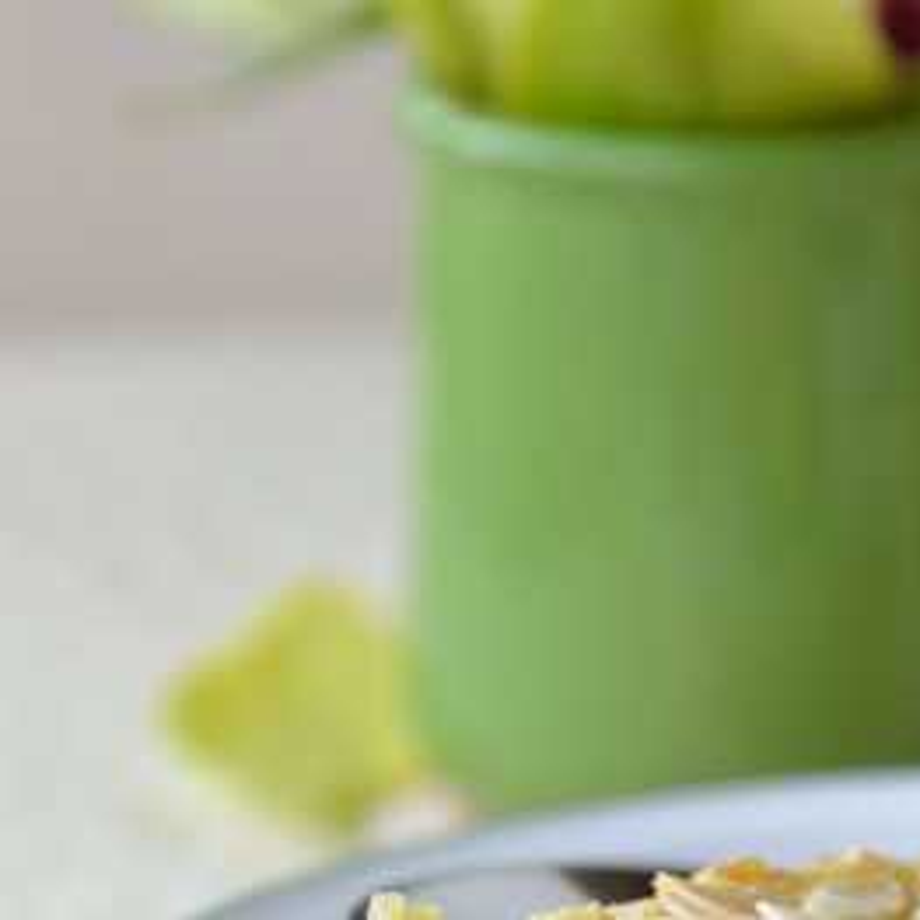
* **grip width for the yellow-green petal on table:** 3.9 centimetres
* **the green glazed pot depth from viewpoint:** 82.9 centimetres
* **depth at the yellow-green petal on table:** 89.3 centimetres
